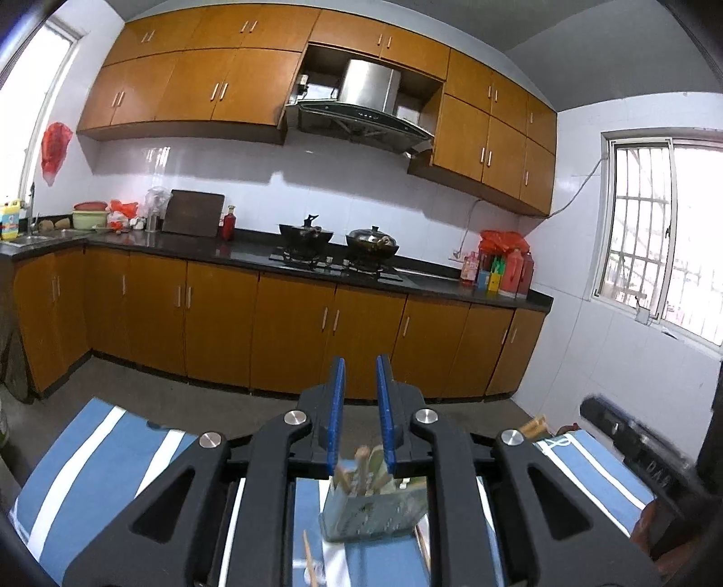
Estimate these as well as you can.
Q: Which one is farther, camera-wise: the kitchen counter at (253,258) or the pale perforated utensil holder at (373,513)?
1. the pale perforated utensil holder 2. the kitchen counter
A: 2. the kitchen counter
